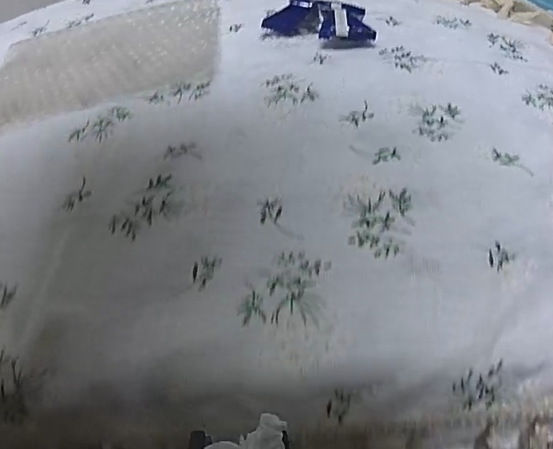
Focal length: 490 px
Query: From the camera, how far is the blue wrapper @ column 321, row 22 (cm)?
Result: ~37.2 cm.
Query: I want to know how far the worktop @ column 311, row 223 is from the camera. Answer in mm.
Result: ~238 mm.
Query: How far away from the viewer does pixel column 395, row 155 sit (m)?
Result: ~0.272 m.
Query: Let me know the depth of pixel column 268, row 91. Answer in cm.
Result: ~33.3 cm.
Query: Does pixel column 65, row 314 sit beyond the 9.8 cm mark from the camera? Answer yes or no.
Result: Yes.
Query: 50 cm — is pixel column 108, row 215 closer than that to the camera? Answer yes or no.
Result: Yes.
